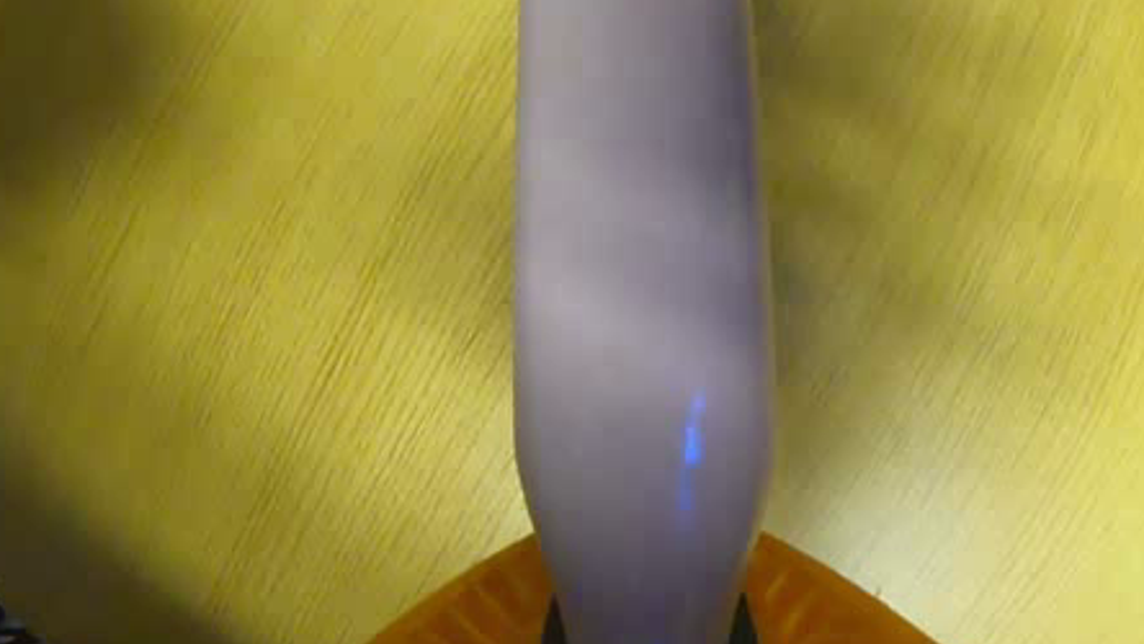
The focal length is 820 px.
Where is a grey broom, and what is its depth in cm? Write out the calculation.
Location: (642, 253)
Opposite edges: (516, 464), (769, 464)
Apparent size = 769 - 516 = 253 px
Real size: about 3.0 cm
Depth = focal length * real size / apparent size = 820 * 3.0 / 253 = 9.7 cm
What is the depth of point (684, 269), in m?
0.09
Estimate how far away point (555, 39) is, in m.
0.10
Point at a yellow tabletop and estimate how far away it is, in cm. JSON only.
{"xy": [1086, 173], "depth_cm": 16.9}
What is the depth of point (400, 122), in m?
0.19
